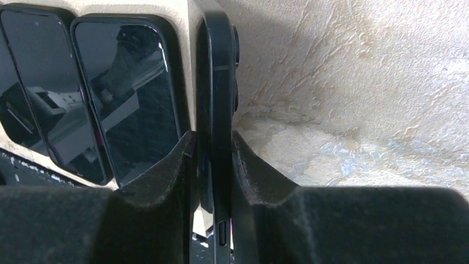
- How far are the gripper fingertips from the thin dark phone near (126, 47) (centimeters)? Digits only.
= 7
